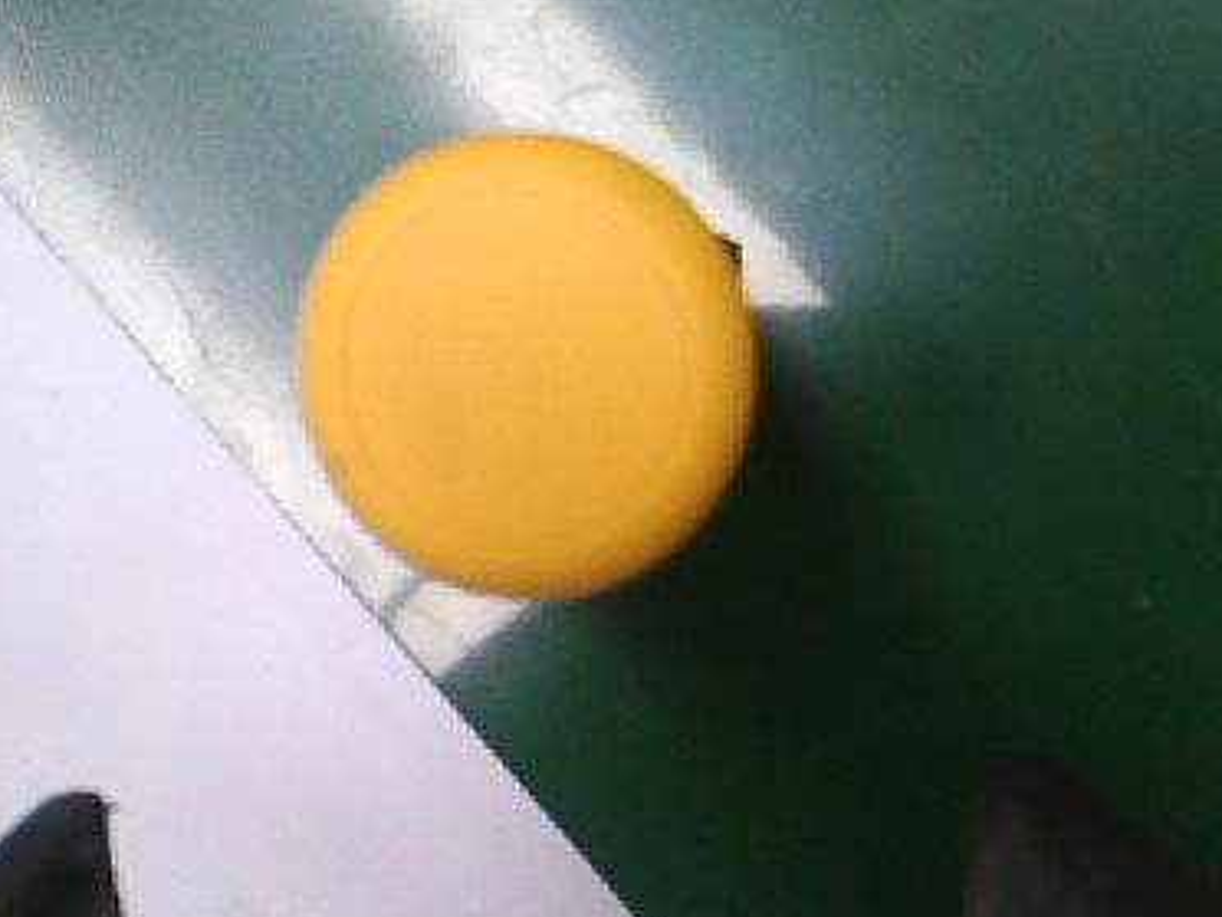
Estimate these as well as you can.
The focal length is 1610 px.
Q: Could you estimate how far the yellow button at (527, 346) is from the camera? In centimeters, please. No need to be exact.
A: 12 centimeters
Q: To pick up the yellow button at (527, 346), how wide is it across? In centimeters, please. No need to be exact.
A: 3 centimeters
